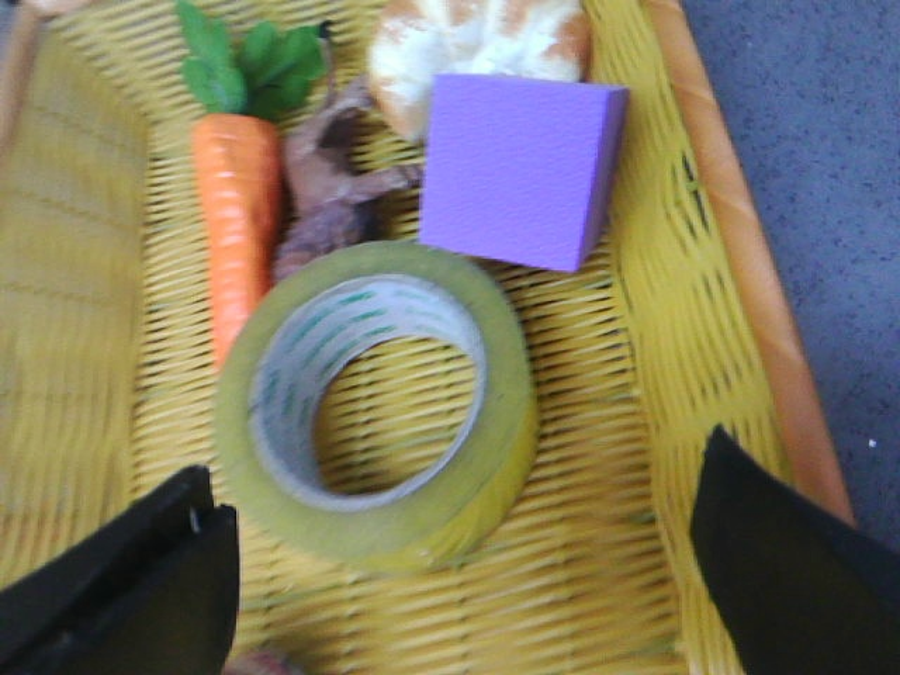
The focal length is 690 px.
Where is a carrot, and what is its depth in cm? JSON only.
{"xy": [236, 211], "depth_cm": 29.8}
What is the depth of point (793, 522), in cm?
8.8
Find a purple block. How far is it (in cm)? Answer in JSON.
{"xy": [521, 169], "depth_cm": 23.8}
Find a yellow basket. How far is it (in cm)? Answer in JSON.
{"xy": [703, 239], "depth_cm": 22.3}
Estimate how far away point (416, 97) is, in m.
0.300
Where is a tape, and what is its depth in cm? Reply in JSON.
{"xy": [377, 401], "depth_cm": 28.9}
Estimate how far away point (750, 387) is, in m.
0.205
